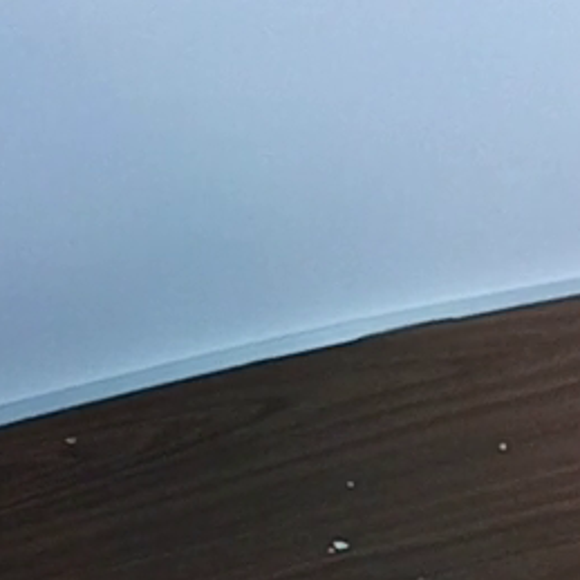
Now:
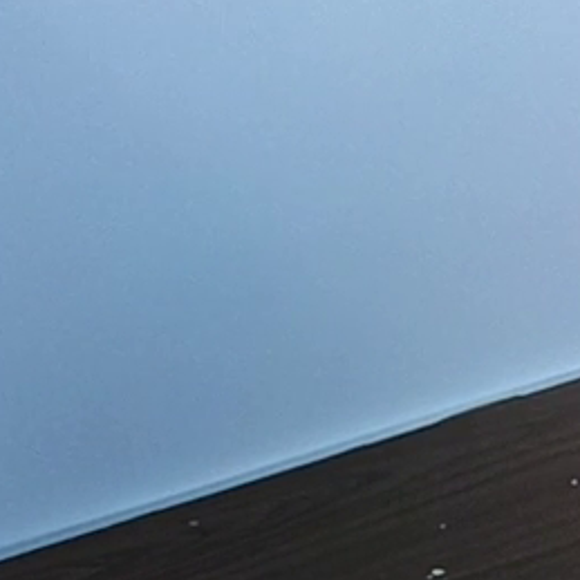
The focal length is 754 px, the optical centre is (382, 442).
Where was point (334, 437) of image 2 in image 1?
[237, 343]
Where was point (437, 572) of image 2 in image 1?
[340, 545]
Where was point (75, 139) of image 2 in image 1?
out of view
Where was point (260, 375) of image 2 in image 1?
[159, 272]
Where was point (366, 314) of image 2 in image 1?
[291, 213]
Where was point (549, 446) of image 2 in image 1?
[480, 393]
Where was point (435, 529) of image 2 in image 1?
[342, 487]
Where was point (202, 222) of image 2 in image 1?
[104, 95]
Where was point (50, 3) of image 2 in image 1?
out of view
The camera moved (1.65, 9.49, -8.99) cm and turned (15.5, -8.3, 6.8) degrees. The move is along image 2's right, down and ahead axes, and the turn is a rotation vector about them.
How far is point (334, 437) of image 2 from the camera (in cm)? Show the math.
Same point in image 1: (237, 343)
Lens distortion: small
Without the rotation = (237, 343) rotated by (-15.5, 8.3, -6.8) degrees = (350, 559)
Shift in y = 559 − 437 = 122 px
Pixels from centre = 559 − 442 = 117 px
Depth = (focal length × move down − pixels from centre × move ahead) / shift = (754 × 9.49 − 117 × (-8.99)) / 122 = (7155.46 − (-1051.83)) / 122 = 8207.29 / 122 = 67.3 cm
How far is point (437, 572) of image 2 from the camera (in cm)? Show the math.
Same point in image 1: (340, 545)
Lens distortion: small
Without the rotation = (340, 545) rotated by (-15.5, 8.3, -6.8) degrees = (477, 765)
Shift in y = 765 − 572 = 193 px
Pixels from centre = 765 − 442 = 323 px
Depth = (focal length × move down − pixels from centre × move ahead) / shift = (754 × 9.49 − 323 × (-8.99)) / 193 = (7155.46 − (-2903.77)) / 193 = 10059.23 / 193 = 52.1 cm
